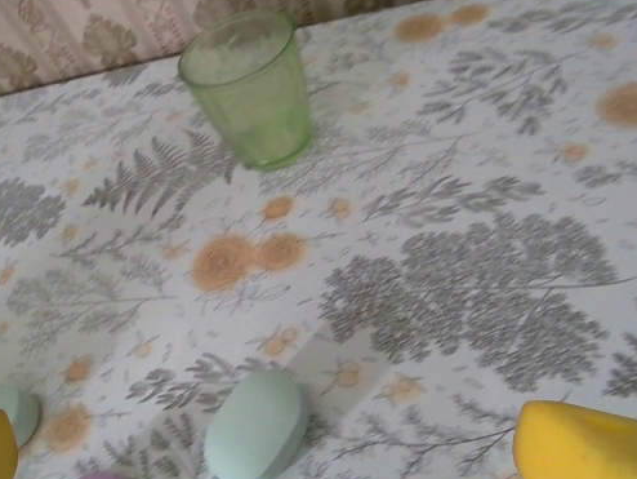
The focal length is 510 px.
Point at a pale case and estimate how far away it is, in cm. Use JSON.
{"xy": [255, 428], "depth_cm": 24.6}
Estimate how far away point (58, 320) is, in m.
0.369
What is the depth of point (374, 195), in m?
0.340
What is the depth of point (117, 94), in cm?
53.4
